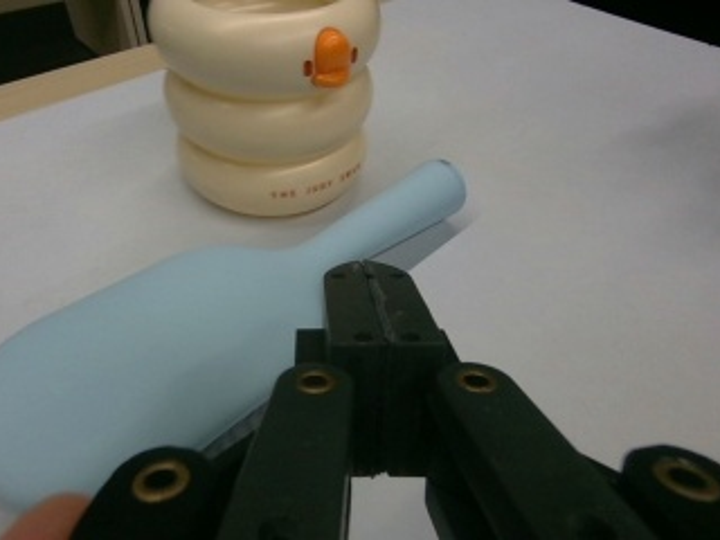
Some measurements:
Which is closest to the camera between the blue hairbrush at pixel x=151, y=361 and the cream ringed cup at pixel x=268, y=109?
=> the blue hairbrush
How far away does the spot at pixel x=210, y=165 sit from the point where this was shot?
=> roughly 9.0 inches
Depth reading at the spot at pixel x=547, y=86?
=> roughly 15.3 inches
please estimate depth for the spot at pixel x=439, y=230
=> roughly 10.3 inches
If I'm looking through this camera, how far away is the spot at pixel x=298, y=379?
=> roughly 2.8 inches
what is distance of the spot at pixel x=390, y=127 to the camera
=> roughly 12.9 inches
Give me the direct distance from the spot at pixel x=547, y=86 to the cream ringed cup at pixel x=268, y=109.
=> roughly 10.7 inches
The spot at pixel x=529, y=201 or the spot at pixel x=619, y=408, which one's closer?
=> the spot at pixel x=619, y=408
